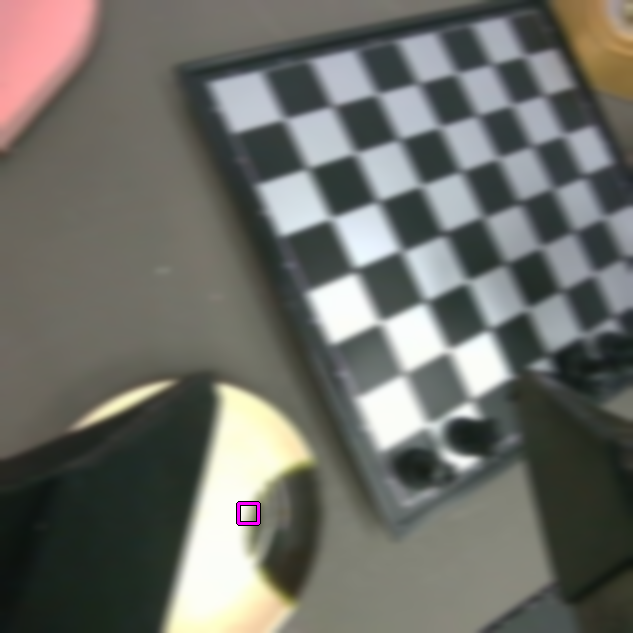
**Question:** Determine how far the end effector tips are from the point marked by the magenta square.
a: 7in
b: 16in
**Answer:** a: 7in

